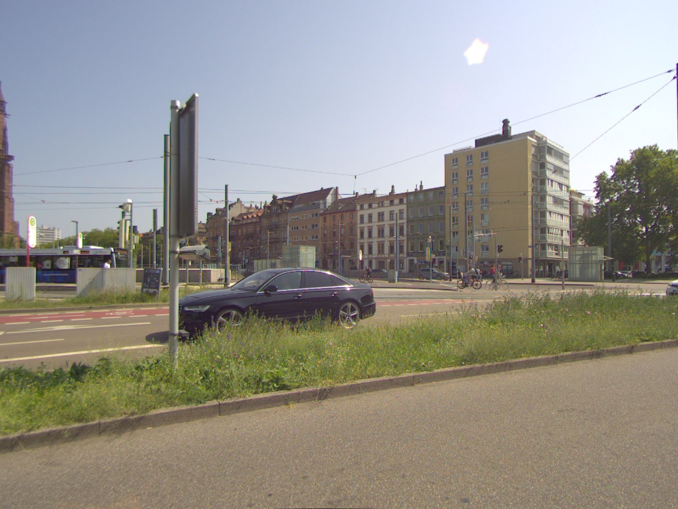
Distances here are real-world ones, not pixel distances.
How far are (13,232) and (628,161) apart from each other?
95.9 meters

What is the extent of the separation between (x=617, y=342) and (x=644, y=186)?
71.6 m

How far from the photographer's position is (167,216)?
200 inches

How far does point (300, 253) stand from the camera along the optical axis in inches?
2096

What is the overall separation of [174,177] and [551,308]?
9005mm

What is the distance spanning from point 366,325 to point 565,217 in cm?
8448

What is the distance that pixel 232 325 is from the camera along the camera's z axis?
22.4 ft

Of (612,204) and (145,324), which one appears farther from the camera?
(612,204)

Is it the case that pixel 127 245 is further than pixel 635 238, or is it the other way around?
pixel 635 238

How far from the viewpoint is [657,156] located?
65.7 m

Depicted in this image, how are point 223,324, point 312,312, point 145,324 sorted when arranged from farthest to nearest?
point 145,324 > point 312,312 > point 223,324

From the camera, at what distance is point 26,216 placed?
17792mm

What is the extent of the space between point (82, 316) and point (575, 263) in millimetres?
57355

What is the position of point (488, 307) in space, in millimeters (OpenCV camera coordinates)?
(3821, 1314, 10790)

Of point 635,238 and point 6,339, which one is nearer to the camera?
point 6,339

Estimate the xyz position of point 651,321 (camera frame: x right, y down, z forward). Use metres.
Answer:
(6.11, 1.27, 8.33)

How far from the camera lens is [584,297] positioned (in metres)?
12.2

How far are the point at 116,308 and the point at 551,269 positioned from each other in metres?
80.5

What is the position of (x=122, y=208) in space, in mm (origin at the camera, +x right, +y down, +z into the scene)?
(-10848, -2208, 20600)

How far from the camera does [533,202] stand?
73.7 metres

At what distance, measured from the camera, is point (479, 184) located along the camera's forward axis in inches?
3016

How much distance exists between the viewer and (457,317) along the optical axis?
373 inches

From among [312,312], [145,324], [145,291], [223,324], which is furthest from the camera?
[145,291]
